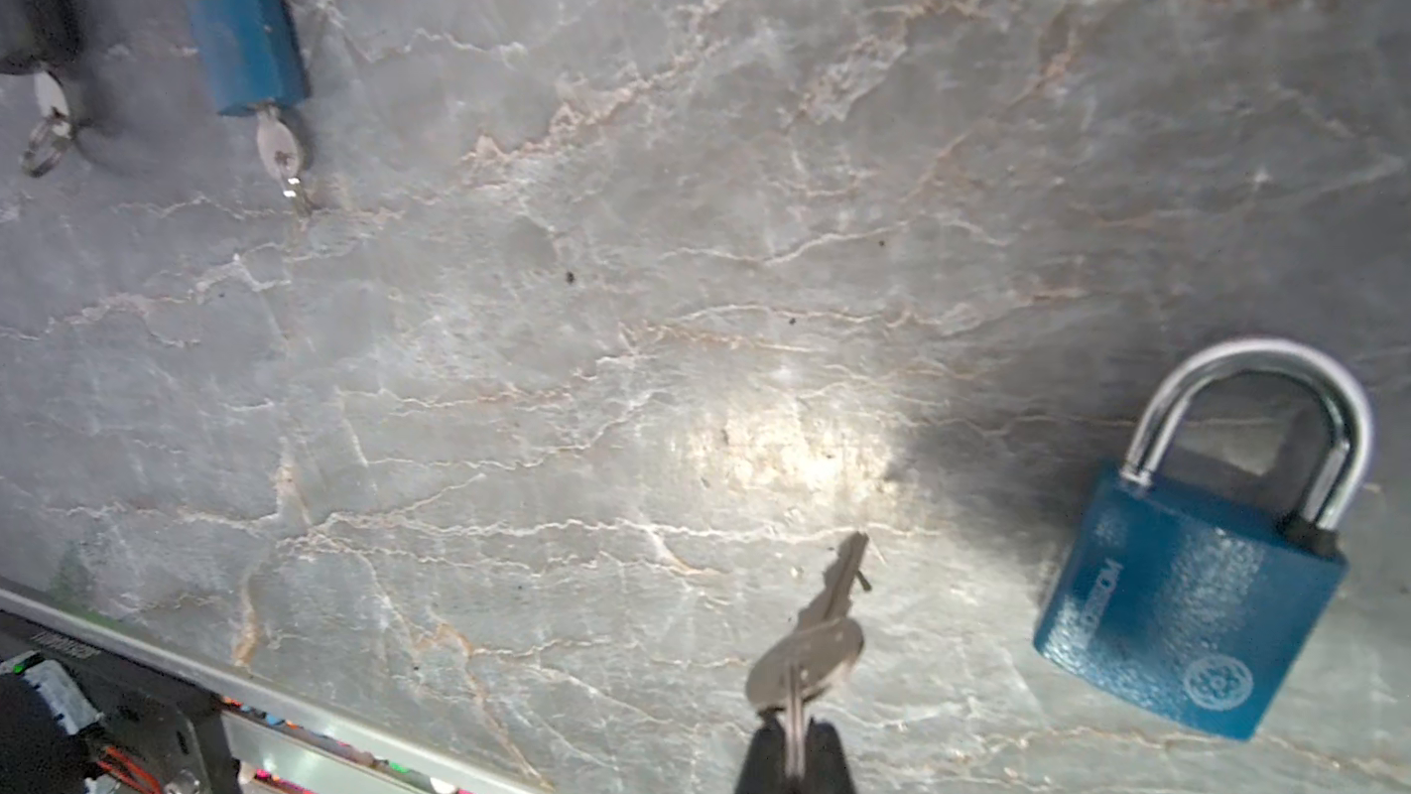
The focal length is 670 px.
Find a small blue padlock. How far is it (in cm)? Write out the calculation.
Location: (1192, 592)
Endpoints: (1143, 706), (1301, 344)
Apparent size = √((1301 - 1143)² + (706 - 344)²) = 395 px
Physical size ≈ 6.1 cm
Distance from the camera = focal length · physical size / apparent size = 670 · 6.1 / 395 = 10.3 cm
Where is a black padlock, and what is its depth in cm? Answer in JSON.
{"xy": [21, 4], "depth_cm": 18.8}
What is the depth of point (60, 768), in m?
0.28
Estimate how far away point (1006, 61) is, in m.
0.11
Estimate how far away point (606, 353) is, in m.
0.16
